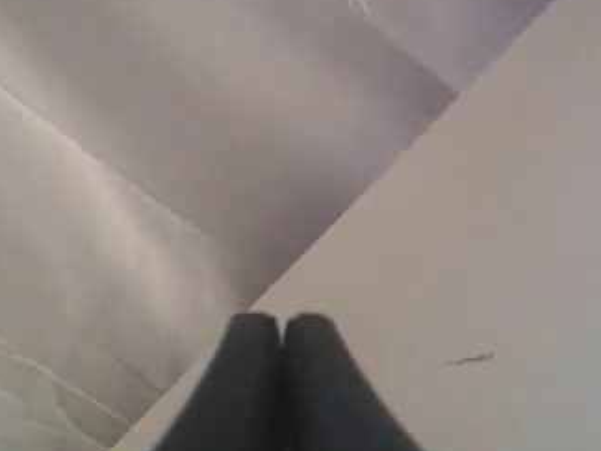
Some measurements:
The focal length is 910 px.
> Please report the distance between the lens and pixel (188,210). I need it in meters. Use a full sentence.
Seen from the camera, pixel (188,210) lies at a depth of 0.799 meters.
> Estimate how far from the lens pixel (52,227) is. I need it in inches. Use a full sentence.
Seen from the camera, pixel (52,227) lies at a depth of 31.4 inches.
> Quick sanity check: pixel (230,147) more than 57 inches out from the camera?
Nope
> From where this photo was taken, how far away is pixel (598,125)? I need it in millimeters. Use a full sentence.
Looking through the camera, pixel (598,125) is about 548 millimeters away.
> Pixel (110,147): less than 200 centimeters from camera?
Yep
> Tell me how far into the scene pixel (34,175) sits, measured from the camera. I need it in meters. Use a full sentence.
Pixel (34,175) is at a depth of 0.775 meters.
